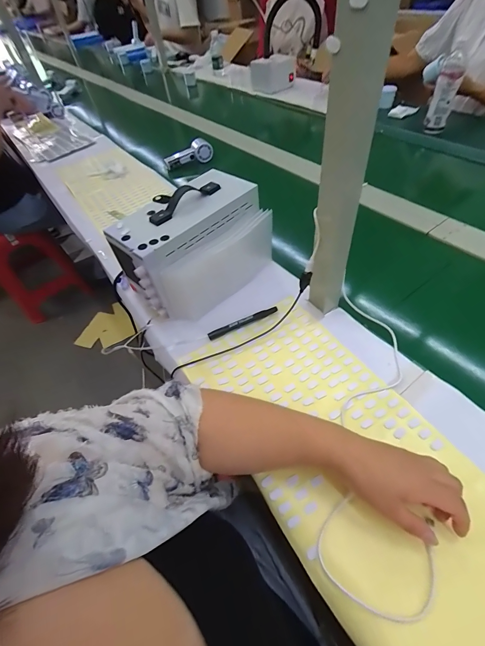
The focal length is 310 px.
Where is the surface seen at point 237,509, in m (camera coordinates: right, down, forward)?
(-0.008, 0.298, 0.496)

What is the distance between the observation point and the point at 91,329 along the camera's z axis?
5.484 feet

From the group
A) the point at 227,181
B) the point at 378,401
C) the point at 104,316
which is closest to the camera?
the point at 378,401

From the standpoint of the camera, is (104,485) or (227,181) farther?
(227,181)

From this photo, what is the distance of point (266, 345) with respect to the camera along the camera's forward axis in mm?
521

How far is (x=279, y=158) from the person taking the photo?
1161 millimetres

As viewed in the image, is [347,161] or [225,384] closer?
[347,161]

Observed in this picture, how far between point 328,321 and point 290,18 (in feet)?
6.680

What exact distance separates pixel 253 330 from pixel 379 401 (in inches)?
8.85

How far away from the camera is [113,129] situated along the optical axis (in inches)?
78.64

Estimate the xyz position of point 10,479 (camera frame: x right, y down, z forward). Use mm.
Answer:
(-132, 89, 177)

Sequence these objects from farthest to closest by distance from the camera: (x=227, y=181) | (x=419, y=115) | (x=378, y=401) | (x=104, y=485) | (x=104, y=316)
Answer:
(x=104, y=316) > (x=419, y=115) > (x=227, y=181) > (x=378, y=401) > (x=104, y=485)

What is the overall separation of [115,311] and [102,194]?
891mm

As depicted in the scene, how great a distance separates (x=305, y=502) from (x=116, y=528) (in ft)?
0.759

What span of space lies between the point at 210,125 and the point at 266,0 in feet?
4.513

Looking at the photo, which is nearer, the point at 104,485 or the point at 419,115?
the point at 104,485

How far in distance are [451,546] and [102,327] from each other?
1.696m

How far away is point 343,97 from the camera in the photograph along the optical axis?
32.3cm

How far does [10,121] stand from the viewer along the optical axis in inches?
55.41

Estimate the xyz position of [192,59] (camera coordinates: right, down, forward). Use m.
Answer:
(-0.343, -1.821, 2.142)

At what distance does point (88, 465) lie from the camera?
0.232 metres

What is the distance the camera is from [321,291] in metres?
0.516

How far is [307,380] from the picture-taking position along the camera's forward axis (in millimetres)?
473
